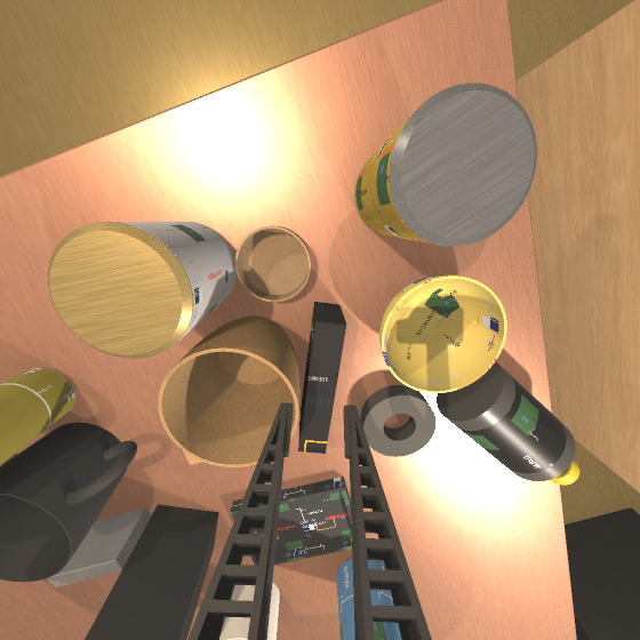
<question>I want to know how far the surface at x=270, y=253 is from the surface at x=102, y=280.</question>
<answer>5.1 inches.</answer>
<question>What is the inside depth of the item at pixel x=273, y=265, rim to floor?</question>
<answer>0.7 inches.</answer>
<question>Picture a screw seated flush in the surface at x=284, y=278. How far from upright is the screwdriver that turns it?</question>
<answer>0°.</answer>
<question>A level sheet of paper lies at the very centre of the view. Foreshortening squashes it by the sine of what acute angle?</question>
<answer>72°.</answer>
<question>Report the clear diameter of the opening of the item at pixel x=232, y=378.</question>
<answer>3.4 inches.</answer>
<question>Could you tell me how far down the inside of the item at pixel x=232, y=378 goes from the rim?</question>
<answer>3.6 inches.</answer>
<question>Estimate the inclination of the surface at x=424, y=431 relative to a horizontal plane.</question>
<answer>0°.</answer>
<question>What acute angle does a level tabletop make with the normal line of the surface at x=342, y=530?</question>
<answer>90°.</answer>
